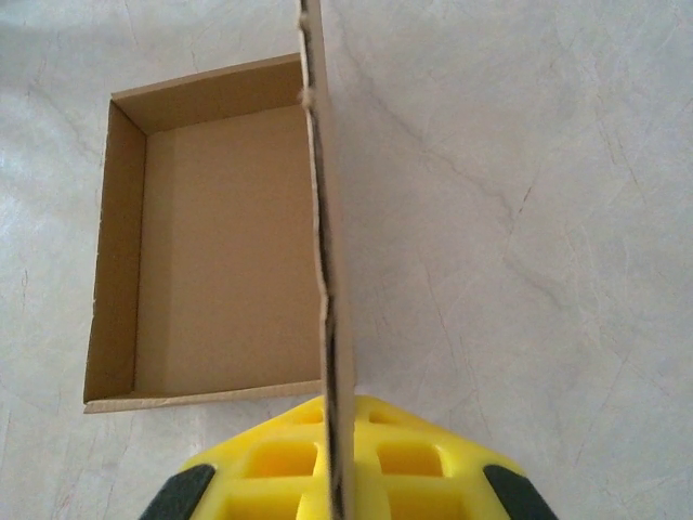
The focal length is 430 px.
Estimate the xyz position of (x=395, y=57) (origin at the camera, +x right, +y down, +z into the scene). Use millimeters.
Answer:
(38, -143, 298)

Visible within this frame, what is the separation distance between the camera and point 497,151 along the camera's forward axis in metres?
0.26

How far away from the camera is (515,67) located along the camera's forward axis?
0.28 meters

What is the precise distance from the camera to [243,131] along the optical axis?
299 mm

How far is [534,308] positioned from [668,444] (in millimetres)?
86

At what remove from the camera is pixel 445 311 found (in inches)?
9.54

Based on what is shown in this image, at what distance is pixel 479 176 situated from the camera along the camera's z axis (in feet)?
0.85

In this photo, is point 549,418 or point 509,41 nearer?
point 549,418

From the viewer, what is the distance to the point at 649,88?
0.25 meters

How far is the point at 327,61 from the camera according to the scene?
30.9 cm

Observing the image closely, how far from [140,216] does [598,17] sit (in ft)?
1.09

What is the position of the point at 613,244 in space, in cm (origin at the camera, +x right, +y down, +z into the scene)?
(15.0, -1.0, 23.3)

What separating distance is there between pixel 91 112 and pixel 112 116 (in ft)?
0.30

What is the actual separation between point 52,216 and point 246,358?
0.660 ft

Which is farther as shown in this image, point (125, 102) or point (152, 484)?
point (125, 102)

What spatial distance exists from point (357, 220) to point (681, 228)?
179 millimetres

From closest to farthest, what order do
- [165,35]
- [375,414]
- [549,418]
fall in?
[375,414]
[549,418]
[165,35]

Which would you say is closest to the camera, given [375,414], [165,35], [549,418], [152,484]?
[375,414]

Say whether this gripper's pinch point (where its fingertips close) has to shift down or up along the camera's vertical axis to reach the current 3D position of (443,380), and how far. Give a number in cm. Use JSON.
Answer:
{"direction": "down", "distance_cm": 3.0}

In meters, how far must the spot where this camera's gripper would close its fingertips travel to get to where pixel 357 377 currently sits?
0.15

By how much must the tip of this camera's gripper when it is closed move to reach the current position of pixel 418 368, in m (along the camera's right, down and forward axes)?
(0.041, 0.025, 0.144)

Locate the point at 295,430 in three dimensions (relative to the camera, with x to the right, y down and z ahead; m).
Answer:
(-0.008, 0.030, 0.076)

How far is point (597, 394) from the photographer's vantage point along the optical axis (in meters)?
0.21

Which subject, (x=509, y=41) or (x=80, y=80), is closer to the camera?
(x=509, y=41)

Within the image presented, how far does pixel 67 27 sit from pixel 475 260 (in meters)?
0.41

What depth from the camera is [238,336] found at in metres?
0.26

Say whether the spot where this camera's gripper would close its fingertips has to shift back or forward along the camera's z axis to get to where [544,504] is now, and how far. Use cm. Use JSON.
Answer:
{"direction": "back", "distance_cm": 3.8}
